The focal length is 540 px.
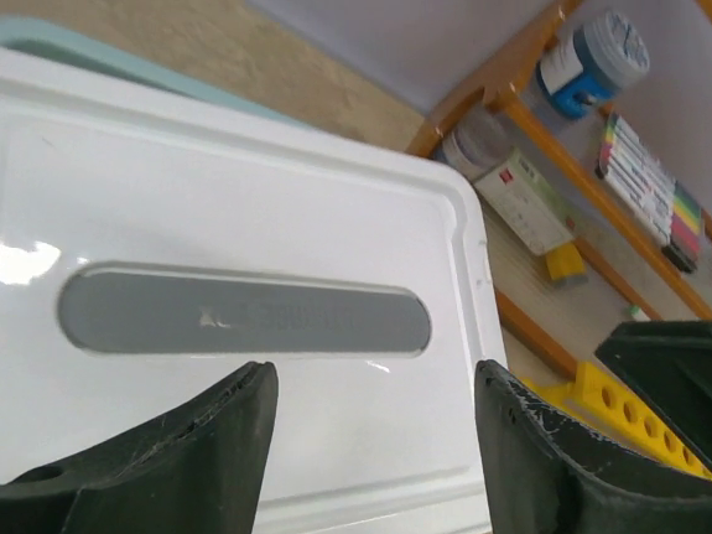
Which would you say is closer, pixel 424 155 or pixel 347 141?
pixel 347 141

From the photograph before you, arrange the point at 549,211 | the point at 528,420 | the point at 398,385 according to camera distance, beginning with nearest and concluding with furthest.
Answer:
the point at 528,420, the point at 398,385, the point at 549,211

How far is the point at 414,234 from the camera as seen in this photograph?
30.3cm

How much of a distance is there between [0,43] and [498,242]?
0.47 metres

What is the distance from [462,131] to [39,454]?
1.445 ft

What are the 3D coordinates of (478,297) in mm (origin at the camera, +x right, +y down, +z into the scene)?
(73, 18, 312)

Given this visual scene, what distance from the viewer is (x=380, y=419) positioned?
249 mm

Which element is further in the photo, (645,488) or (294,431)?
(294,431)

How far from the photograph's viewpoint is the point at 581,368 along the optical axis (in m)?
0.46

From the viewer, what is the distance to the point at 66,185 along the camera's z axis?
213mm

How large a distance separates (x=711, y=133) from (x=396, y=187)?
0.49 meters

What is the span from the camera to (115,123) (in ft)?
0.77

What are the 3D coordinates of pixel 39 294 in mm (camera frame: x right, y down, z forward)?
(-110, 10, 194)

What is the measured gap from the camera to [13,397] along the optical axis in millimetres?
179

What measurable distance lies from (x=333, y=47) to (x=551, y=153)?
0.887 ft

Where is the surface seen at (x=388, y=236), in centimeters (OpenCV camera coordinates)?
(1.8, -1.7, 29.2)

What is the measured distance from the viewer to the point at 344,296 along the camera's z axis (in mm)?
262

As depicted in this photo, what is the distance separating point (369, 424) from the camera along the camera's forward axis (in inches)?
9.63

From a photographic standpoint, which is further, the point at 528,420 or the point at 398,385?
the point at 398,385

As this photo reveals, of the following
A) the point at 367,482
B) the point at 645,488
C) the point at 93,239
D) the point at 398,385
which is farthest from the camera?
the point at 398,385

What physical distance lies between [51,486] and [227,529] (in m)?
0.05

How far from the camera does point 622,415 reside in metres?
0.46

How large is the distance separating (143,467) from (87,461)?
1.0 cm
